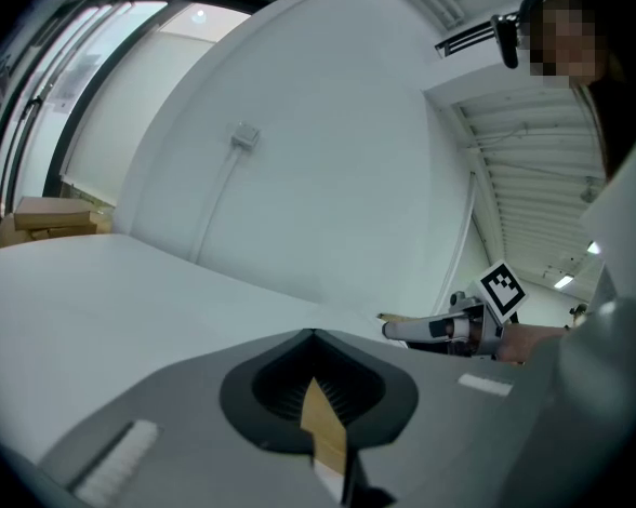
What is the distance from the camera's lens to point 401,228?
93.9 cm

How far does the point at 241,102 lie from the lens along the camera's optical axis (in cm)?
45.7

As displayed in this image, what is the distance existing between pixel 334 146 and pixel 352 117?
0.212 m

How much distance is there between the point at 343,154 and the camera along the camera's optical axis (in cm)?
68.1

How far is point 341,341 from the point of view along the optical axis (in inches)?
3.58

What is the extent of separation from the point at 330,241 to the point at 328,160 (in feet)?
1.205

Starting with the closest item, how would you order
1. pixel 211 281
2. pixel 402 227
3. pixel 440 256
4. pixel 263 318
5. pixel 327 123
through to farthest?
pixel 263 318 < pixel 211 281 < pixel 327 123 < pixel 402 227 < pixel 440 256

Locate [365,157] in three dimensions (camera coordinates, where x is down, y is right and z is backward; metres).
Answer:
(-0.485, 0.241, -0.732)

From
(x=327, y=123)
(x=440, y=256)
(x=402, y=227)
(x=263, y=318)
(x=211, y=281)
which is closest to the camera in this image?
(x=263, y=318)

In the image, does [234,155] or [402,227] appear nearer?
[234,155]

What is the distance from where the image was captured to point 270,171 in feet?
1.894

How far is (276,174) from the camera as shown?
0.589 metres

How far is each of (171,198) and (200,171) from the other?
0.147 m

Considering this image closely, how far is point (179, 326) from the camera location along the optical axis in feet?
0.756

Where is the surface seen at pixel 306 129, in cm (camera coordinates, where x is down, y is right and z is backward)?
(-53.3, -4.4, -58.9)

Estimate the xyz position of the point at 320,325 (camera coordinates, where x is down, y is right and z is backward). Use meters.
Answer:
(0.232, 0.010, -0.503)

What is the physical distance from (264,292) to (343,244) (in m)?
0.423

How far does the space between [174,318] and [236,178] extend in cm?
50.3

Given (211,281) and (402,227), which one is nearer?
(211,281)

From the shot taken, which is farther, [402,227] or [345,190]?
[402,227]

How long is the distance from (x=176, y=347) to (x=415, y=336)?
1.155 feet

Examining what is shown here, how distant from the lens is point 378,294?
0.962 m

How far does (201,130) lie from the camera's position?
428 mm
